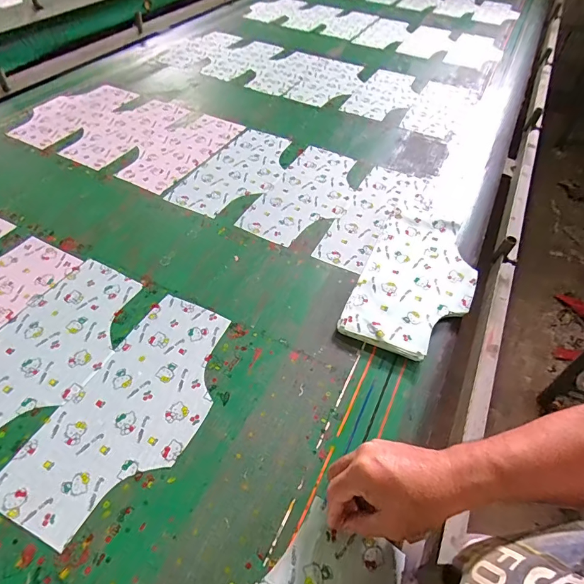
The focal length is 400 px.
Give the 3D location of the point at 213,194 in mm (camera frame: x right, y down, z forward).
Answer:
(-162, -200, 820)

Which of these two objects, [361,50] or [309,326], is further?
[361,50]

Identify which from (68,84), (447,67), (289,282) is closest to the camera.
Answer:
(289,282)

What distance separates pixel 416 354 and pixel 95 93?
1.13 metres

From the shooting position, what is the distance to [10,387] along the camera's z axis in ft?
1.72

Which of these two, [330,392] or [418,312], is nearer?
[330,392]

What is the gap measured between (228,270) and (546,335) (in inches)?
67.03

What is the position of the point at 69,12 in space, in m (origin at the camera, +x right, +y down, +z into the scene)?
(-1.067, -1.342, 1.908)

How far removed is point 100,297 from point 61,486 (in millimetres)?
282

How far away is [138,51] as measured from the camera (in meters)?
1.37

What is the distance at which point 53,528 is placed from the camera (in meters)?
0.42

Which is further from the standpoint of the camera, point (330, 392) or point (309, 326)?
point (309, 326)

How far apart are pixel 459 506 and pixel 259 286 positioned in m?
0.41

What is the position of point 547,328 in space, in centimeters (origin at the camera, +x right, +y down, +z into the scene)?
(117.8, 16.7, 183.1)

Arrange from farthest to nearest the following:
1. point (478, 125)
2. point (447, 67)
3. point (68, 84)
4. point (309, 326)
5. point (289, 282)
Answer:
point (447, 67), point (68, 84), point (478, 125), point (289, 282), point (309, 326)

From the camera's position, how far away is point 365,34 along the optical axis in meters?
1.62

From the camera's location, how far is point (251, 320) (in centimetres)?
60.8

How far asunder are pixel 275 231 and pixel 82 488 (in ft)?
1.61

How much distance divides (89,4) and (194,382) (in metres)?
2.30

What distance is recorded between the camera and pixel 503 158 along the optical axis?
3.189 feet

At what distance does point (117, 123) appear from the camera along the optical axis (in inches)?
39.98

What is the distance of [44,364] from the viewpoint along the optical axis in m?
0.55

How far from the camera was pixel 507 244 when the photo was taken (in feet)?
2.25
